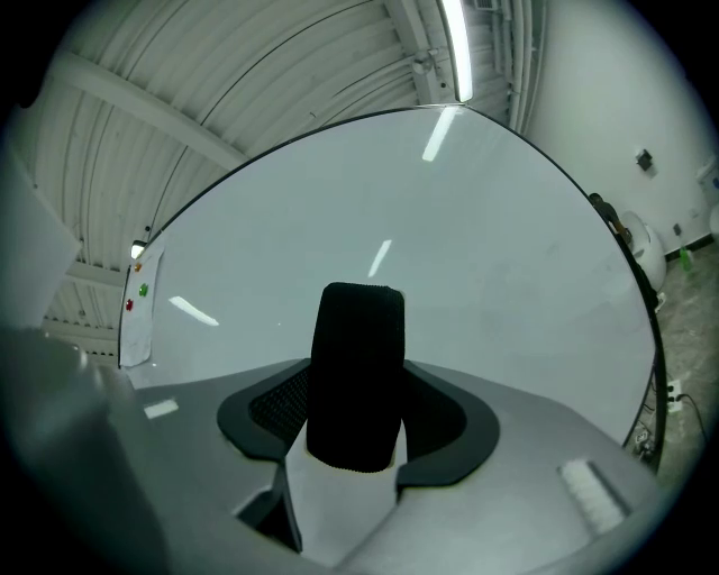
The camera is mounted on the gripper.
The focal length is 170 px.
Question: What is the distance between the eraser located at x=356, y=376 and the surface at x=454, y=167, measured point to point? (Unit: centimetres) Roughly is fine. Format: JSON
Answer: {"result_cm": 27}

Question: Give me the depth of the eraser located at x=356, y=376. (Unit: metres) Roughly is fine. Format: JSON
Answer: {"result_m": 0.08}

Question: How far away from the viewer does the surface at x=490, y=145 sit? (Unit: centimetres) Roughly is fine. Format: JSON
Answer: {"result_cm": 21}

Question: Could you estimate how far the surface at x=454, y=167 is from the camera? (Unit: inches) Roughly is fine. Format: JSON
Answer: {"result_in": 8}

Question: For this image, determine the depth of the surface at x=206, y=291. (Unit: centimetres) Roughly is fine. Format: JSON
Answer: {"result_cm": 18}

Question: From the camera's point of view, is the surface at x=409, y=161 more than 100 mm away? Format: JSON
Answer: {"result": true}

